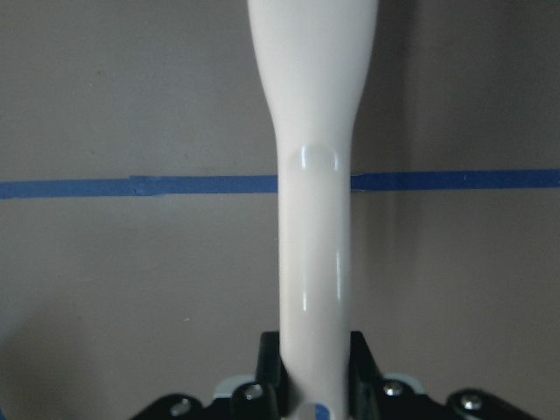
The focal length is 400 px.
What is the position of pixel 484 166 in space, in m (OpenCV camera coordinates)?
(0.099, -0.020, 0.201)

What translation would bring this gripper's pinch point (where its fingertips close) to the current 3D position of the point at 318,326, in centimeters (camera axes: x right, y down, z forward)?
(0.0, -2.1, -2.7)

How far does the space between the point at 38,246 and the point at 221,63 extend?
0.495ft

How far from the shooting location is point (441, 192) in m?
0.208

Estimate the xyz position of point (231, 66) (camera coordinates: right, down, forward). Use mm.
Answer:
(-25, -65, 188)

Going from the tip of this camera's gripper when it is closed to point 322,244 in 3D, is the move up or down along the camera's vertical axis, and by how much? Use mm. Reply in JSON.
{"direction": "up", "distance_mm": 48}

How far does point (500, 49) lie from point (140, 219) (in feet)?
0.643

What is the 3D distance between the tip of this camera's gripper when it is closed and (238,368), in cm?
11.8

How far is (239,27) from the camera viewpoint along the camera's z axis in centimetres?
18.1

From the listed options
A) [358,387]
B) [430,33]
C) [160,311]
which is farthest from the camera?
[160,311]

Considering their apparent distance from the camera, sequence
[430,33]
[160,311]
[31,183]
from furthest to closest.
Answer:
1. [160,311]
2. [31,183]
3. [430,33]

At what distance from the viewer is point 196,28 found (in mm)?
182

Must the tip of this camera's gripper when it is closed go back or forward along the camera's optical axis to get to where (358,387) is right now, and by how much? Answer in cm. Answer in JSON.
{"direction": "back", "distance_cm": 3.1}

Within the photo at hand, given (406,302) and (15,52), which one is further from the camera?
(406,302)

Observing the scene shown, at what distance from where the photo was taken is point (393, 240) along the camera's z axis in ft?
0.721

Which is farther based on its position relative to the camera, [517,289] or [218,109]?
[517,289]

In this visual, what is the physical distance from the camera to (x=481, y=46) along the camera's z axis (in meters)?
0.179

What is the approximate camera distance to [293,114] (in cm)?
13.3

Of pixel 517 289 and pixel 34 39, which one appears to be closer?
pixel 34 39

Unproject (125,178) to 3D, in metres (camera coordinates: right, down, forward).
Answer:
(-0.084, -0.015, 0.213)

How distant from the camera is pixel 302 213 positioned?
0.434ft

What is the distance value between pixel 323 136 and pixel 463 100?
96 millimetres

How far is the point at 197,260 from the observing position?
0.231 meters

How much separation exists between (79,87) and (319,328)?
0.160 meters

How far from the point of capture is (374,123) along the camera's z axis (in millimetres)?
195

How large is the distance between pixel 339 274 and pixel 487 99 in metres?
0.119

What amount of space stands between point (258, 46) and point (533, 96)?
5.24 inches
